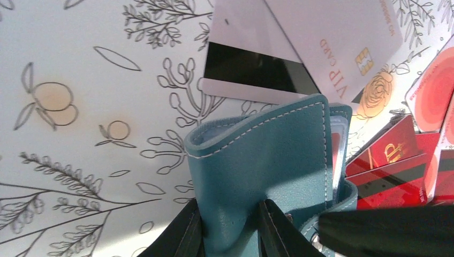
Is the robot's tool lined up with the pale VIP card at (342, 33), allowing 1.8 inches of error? nope
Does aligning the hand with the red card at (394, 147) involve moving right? yep
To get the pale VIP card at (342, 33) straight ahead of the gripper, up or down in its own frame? For pointing at the pale VIP card at (342, 33), the required vertical shift in the gripper's own frame is up.
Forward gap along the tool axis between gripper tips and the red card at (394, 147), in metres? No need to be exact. Along where the gripper points, the separation between its tips and the red card at (394, 147) is 0.05 metres.
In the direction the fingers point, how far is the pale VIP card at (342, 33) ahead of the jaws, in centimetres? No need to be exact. Projected onto the approach axis, the distance from the fingertips to the pale VIP card at (342, 33) comes to 4 centimetres.
